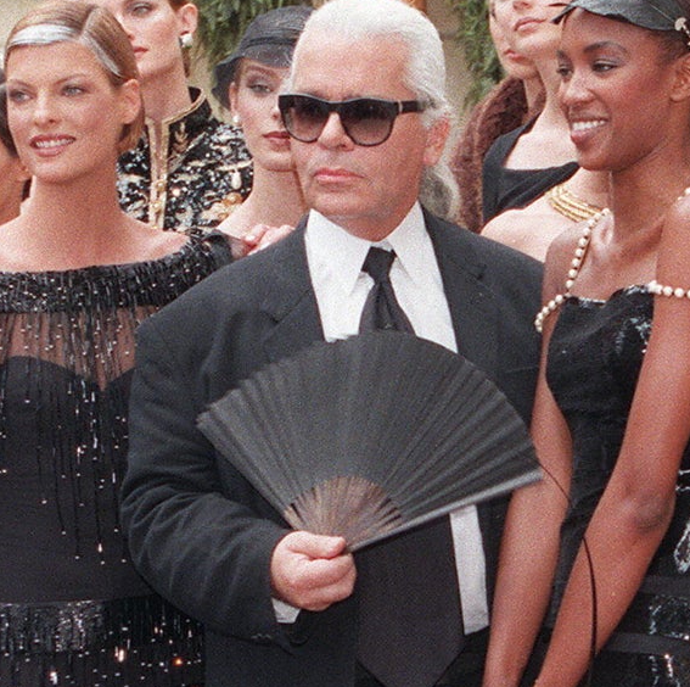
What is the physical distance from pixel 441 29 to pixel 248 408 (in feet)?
57.6

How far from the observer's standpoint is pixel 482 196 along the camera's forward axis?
9.53 m

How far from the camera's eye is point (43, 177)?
21.7 feet

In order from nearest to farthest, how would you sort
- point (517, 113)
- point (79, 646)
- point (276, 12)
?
point (79, 646), point (276, 12), point (517, 113)

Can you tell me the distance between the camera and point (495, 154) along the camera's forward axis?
9405 mm

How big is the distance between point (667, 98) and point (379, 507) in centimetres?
104

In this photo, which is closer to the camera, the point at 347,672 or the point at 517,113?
the point at 347,672

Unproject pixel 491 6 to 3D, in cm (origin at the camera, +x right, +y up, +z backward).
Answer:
(42, 96, -944)

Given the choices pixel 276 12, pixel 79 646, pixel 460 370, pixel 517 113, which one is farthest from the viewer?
pixel 517 113

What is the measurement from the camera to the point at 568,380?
566 centimetres

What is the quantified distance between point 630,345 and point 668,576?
39cm

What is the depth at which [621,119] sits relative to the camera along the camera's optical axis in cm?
567

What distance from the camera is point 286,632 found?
5306 mm

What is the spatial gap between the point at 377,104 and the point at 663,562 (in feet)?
3.13

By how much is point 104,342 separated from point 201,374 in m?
0.83

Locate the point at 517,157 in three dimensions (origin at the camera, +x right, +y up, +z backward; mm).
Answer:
(483, 519, -9233)

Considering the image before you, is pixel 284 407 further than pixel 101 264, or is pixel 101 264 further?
pixel 101 264

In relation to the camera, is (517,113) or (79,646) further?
(517,113)

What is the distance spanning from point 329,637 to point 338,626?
1.0 inches

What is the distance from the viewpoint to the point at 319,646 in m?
5.49

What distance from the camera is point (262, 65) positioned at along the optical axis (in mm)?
8247

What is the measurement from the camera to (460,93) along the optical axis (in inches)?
841

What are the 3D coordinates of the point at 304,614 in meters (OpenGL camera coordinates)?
(-0.07, -0.44, -5.38)
